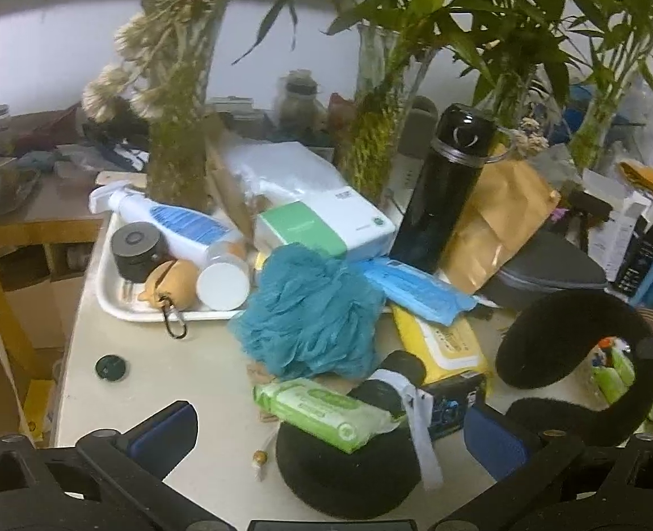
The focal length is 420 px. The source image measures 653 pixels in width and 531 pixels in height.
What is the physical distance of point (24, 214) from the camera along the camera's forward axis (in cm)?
63.4

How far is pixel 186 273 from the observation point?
1.320 ft

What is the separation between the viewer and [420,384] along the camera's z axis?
37.5 cm

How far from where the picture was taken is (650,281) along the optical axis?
0.594 m

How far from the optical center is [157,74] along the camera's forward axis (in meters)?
0.254

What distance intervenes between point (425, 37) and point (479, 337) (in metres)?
0.374

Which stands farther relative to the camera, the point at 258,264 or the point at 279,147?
the point at 279,147

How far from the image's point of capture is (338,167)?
1.968 feet

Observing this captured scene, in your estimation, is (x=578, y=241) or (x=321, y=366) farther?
(x=578, y=241)

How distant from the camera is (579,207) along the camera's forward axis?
24.89 inches

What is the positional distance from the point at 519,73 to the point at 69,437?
729 mm

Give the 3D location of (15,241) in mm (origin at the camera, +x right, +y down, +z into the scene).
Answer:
(-584, -61, 635)

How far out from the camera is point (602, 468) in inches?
2.90

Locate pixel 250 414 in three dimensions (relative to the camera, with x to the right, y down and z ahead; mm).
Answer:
(-67, 129, 347)

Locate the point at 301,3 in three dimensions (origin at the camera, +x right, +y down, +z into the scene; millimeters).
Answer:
(-60, -632, 871)

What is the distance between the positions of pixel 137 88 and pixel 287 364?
24.2 centimetres

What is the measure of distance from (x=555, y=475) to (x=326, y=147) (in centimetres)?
81.4

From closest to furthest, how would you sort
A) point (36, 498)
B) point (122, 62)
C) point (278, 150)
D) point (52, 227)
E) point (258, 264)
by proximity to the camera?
1. point (36, 498)
2. point (122, 62)
3. point (258, 264)
4. point (278, 150)
5. point (52, 227)

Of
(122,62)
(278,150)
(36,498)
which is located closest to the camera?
(36,498)

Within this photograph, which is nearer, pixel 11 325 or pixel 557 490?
pixel 557 490

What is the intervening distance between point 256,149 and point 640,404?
0.544m

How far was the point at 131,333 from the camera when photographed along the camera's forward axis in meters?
0.389

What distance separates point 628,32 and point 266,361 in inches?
32.80
